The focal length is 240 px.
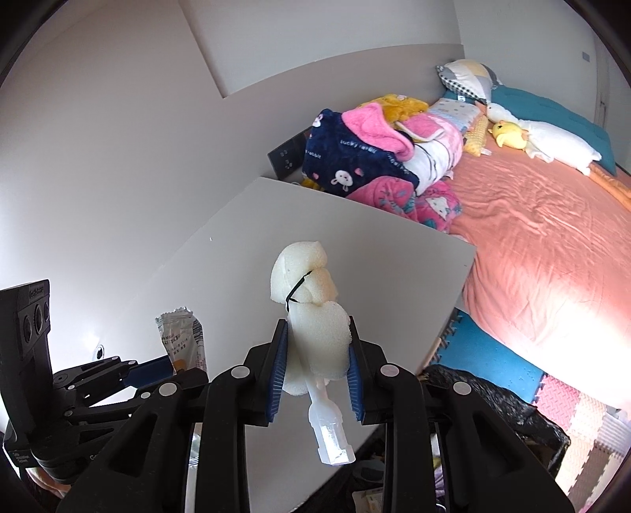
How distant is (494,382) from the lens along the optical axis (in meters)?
0.70

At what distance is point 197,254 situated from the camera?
434 millimetres

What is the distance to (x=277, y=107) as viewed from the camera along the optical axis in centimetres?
49.8

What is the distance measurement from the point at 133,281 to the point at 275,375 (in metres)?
0.50

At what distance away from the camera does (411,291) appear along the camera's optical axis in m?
0.28

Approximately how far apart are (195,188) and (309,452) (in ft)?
1.64

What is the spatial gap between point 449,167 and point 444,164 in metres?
0.07

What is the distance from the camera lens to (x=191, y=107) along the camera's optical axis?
35.5cm

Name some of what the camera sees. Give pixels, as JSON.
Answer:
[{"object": "salmon sheet", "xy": [532, 236]}]

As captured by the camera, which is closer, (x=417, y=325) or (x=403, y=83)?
(x=417, y=325)

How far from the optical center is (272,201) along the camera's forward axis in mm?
469

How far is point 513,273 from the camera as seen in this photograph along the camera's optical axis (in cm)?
53.7

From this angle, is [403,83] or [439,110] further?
[439,110]

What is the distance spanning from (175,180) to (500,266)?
0.86 metres

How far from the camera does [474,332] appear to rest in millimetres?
854

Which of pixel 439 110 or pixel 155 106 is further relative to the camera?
pixel 439 110

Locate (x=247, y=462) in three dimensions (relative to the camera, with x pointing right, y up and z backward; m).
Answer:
(-0.076, -0.218, -0.195)

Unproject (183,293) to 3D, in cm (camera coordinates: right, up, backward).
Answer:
(-23.2, -5.0, -37.9)
